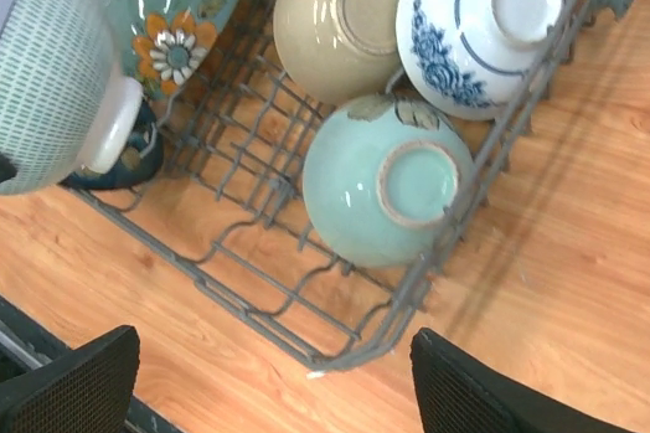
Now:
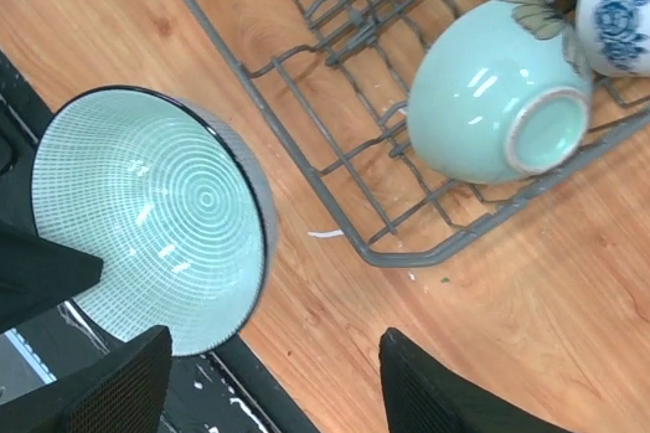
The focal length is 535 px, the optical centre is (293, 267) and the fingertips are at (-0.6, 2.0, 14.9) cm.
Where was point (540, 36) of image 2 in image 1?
[372, 118]
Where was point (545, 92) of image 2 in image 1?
[389, 152]
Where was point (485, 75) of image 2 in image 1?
[348, 166]
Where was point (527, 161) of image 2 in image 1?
[420, 216]
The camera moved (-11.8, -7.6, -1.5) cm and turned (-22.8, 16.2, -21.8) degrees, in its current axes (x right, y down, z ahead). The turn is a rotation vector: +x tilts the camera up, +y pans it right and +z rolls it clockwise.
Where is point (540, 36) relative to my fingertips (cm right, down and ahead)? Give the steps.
Same point in image 1: (372, 118)
Lens distortion: small
Corrected for the turn = (372, 118) rotated by (22.8, -16.2, 21.8) degrees = (327, -124)
Disparity in x = 327 - 540 = -213 px
Pixels from centre = 327 - 293 = 34 px
Depth = (focal length × move right - pixels from centre × move ahead) / disparity = (535 × (-11.8) - 34 × (-1.5)) / (-213) = (-6313 - (-51)) / (-213) = -6262 / (-213) = 29.4 cm
Right of the camera ≈ 13.7 cm
Down from the camera ≈ -12.8 cm
From the fingertips = (right, down, depth) - fingertips = (13.7, -12.8, 29.4) - (-0.6, 2.0, 14.9) = (14.3, -14.8, 14.5) cm
Would the fingertips close on that exact spot? no
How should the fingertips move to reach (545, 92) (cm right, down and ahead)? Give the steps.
Same point in image 1: (389, 152)
Lens distortion: small
Corrected for the turn = (389, 152) rotated by (22.8, -16.2, 21.8) degrees = (328, -71)
Disparity in x = 328 - 545 = -217 px
Pixels from centre = 328 - 293 = 35 px
Depth = (focal length × move right - pixels from centre × move ahead) / disparity = (535 × (-11.8) - 35 × (-1.5)) / (-217) = (-6313 - (-52.5)) / (-217) = -6260.5 / (-217) = 28.9 cm
Right of the camera ≈ 13.7 cm
Down from the camera ≈ -9.5 cm
From the fingertips = (right, down, depth) - fingertips = (13.7, -9.5, 28.9) - (-0.6, 2.0, 14.9) = (14.3, -11.5, 14.0) cm
Would the fingertips close on that exact spot? no
